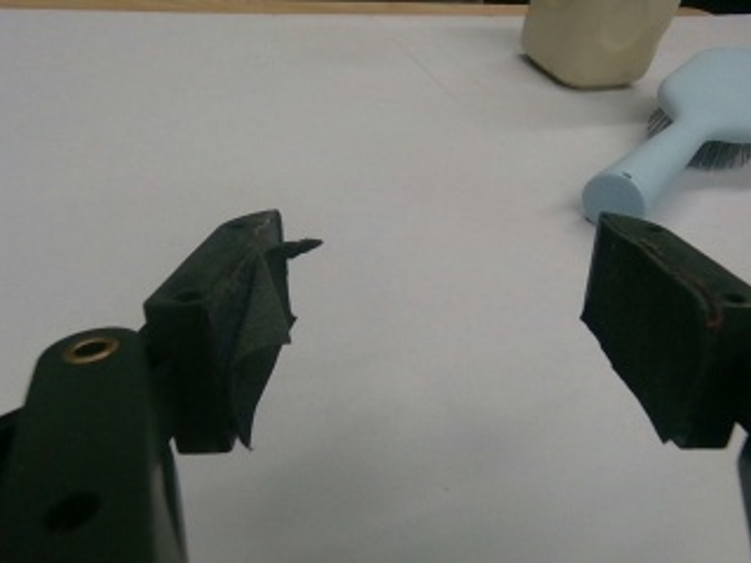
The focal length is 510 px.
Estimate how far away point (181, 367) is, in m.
0.076
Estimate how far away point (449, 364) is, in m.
0.175
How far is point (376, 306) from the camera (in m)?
0.190
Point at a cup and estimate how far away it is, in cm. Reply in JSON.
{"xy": [594, 41], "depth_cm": 33.9}
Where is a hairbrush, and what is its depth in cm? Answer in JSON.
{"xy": [700, 127], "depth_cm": 27.7}
